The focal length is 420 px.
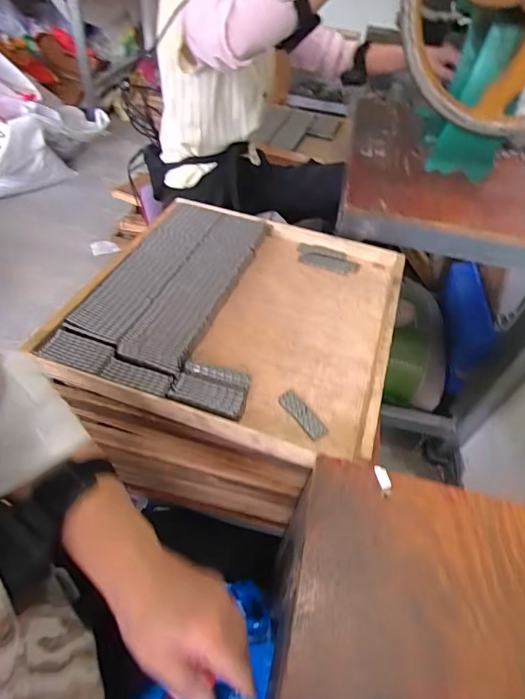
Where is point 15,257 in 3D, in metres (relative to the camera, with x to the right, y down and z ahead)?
(-1.005, -0.373, 1.694)

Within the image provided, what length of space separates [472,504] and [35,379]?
0.394 metres

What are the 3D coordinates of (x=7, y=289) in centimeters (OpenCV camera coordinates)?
(-100.5, -23.8, 164.3)

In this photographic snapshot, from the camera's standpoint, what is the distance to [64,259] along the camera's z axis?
5.664 ft

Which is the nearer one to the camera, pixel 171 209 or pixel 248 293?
pixel 248 293

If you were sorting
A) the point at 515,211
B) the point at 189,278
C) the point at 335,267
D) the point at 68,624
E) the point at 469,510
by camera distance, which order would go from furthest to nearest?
1. the point at 515,211
2. the point at 335,267
3. the point at 189,278
4. the point at 469,510
5. the point at 68,624

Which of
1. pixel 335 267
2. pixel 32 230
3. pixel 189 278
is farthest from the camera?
pixel 32 230

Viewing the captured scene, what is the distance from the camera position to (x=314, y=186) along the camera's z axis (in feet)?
3.684

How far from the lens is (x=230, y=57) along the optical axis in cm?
60.5

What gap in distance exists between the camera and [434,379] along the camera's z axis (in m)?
1.198

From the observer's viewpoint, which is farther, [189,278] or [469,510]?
[189,278]

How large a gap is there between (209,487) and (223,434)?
0.134 metres

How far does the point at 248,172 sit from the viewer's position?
3.446 ft

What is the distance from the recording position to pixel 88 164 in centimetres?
225.9

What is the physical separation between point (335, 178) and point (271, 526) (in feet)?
2.959

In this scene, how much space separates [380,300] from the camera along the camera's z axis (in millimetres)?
618

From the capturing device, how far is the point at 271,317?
56.9 centimetres

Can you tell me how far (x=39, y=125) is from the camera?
6.066 ft

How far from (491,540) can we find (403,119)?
39.06 inches

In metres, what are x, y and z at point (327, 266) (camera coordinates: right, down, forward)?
(0.103, -0.132, 0.663)

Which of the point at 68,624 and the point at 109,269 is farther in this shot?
the point at 109,269

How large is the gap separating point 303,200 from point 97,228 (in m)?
1.172

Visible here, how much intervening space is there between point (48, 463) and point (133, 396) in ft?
0.452
